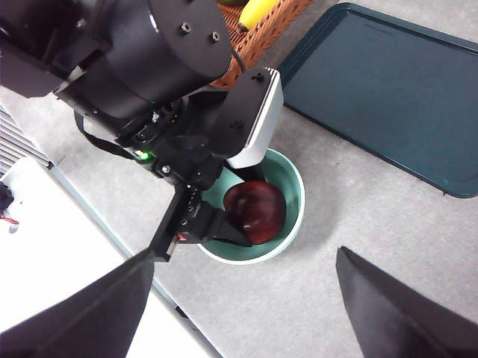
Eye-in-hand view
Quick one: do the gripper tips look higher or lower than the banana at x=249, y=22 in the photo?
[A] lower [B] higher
A
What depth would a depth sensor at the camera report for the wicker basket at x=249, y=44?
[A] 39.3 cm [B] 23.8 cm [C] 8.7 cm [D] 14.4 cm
A
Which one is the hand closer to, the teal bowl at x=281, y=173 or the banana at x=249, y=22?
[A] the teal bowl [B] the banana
A
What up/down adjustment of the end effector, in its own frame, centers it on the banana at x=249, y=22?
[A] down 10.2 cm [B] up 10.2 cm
B
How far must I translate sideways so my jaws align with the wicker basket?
Right 0.5 cm
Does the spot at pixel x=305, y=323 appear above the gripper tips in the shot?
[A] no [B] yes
A
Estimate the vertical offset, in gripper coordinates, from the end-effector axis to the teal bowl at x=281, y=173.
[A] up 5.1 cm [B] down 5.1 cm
B
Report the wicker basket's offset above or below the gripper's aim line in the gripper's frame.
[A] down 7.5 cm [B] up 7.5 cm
B
